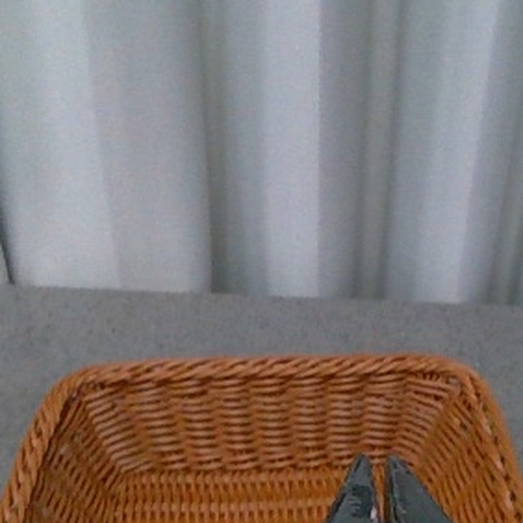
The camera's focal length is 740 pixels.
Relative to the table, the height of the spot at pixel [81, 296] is 0 millimetres.
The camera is 323 millimetres above the table.
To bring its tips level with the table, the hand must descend 250 millimetres.
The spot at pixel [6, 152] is 120 millimetres above the table.
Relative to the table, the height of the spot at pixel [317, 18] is 223 millimetres.
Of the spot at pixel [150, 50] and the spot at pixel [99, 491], the spot at pixel [150, 50] is higher.
